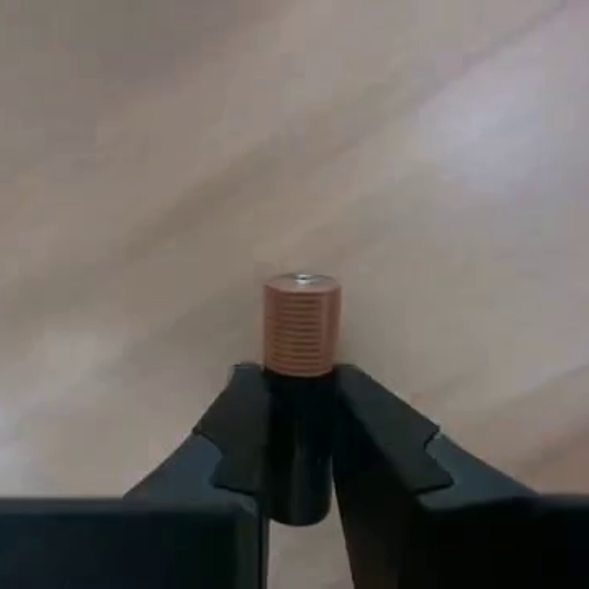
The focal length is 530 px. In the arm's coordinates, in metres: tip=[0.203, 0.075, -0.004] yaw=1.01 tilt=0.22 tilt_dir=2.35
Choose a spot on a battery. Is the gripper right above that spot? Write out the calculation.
Battery: at (301, 321)
Going straight down, the gripper lands at: (306, 392)
Gap right in the image ≈ -0.003 m
Gap up in the image ≈ 0.017 m
Image right, in the arm's axes = (cos(yaw), sin(yaw)) = (cos(1.01), sin(1.01)) = (0.532, 0.847)
Image up, in the arm's axes = (-sin(yaw), cos(yaw)) = (-0.847, 0.532)
Move = gap right × image right + gap up × image up = -0.003 × (0.532, 0.847) + 0.017 × (-0.847, 0.532) = (-0.016, 0.007) m
Goal = tip + move = (0.203, 0.075) + (-0.016, 0.007) = (0.187, 0.082) m
Distance to move = √((-0.016)² + 0.007²) = 0.017 m
Lined up (within 0.02 m)? 0.017 < 0.02, so yes
